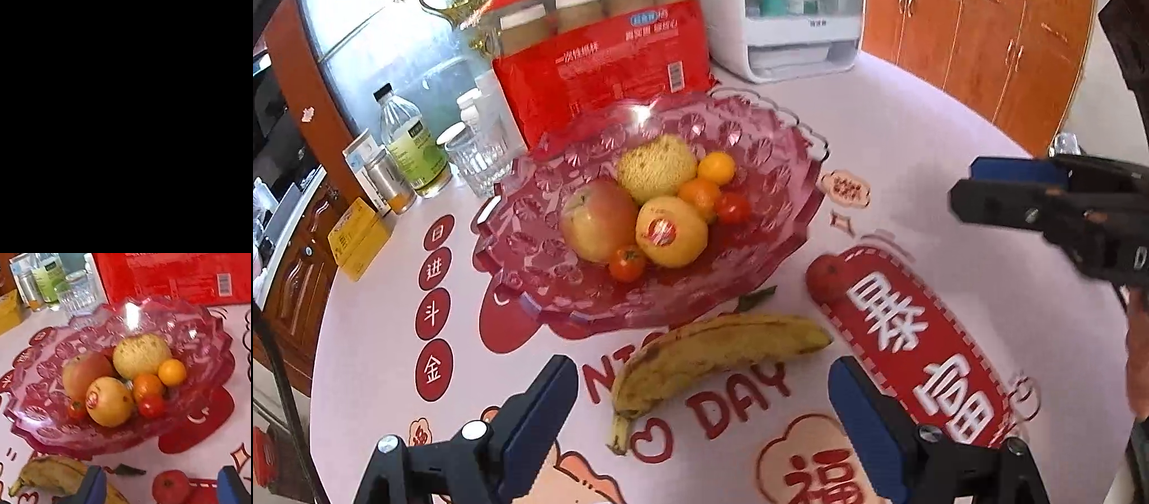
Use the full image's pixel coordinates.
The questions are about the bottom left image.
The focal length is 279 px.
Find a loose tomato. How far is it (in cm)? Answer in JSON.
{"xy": [170, 487], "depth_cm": 23.5}
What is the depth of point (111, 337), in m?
0.41
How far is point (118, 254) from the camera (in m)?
0.41
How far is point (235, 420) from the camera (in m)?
0.30
